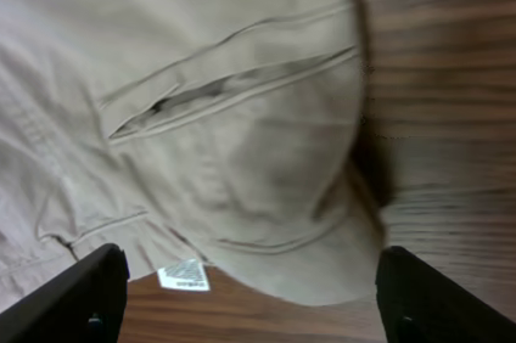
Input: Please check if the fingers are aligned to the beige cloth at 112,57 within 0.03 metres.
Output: No.
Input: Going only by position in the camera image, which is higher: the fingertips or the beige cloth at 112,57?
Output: The beige cloth at 112,57.
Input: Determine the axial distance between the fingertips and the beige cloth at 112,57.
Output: 13.0 centimetres.
